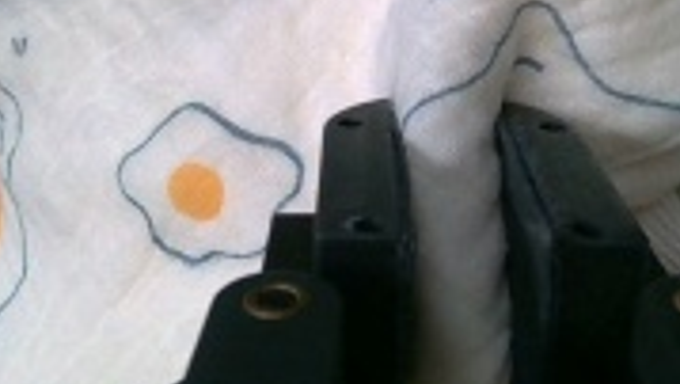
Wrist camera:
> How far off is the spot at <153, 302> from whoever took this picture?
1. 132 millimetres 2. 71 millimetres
1.
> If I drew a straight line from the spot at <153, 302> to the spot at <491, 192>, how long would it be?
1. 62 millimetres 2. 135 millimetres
1.
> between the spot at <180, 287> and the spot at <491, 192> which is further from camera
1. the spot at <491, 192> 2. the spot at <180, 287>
2.
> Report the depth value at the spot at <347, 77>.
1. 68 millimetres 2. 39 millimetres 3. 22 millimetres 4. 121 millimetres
4.
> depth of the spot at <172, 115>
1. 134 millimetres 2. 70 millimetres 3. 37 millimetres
1.
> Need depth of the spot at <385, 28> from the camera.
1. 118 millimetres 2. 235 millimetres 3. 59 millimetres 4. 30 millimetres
1.
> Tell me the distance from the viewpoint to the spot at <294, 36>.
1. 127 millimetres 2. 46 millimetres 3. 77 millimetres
1.
